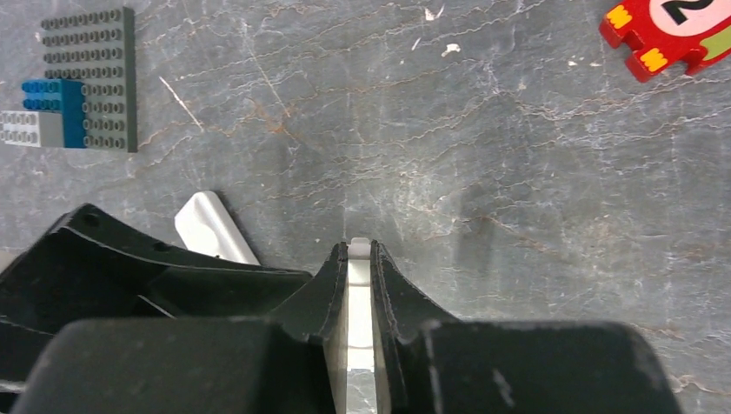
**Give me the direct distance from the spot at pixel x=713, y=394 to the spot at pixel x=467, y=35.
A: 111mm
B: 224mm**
B

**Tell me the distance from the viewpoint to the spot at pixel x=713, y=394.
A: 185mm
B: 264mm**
A

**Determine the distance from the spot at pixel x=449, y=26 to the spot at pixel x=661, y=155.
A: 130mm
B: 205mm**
A

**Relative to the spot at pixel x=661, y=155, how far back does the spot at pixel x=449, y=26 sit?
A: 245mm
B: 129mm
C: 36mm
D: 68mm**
C

